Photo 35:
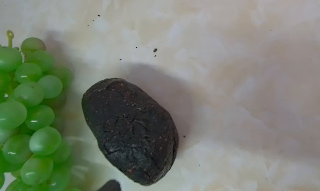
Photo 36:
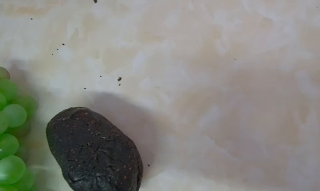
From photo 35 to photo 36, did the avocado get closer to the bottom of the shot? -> Yes
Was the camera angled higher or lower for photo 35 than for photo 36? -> Lower
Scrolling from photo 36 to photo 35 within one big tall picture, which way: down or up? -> Down
